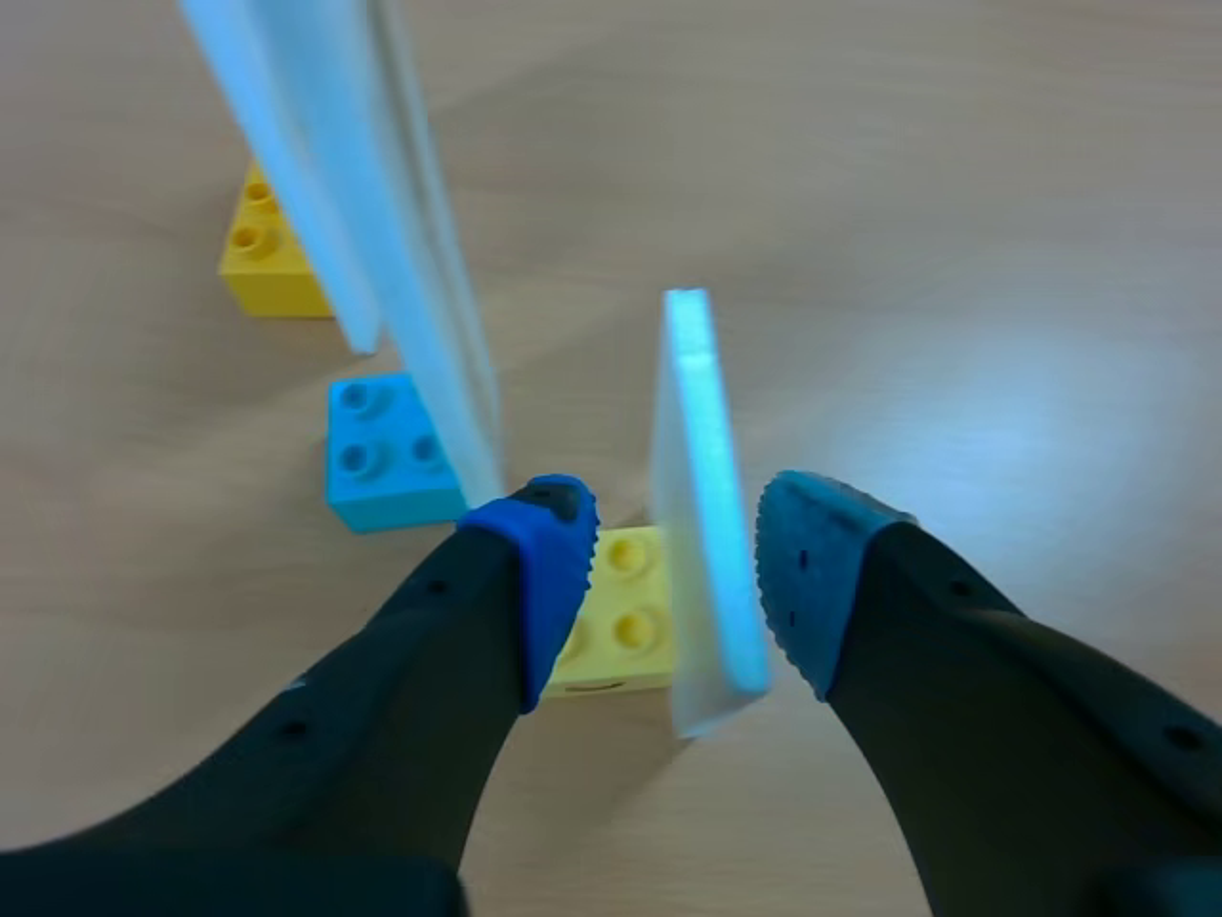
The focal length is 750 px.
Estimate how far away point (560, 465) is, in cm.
18.7
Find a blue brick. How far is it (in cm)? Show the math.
Position in the image: (380, 449)
Opposite edges: (382, 375), (400, 528)
Size in the image = √((400 − 382)² + (528 − 375)²) = 154 px
Real size ≈ 3.6 cm
Depth = focal length × real size / size in the image = 750 × 3.6 / 154 = 17.5 cm
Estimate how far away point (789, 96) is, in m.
0.240
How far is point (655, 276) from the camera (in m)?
0.211
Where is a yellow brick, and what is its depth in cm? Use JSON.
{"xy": [621, 614], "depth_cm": 15.3}
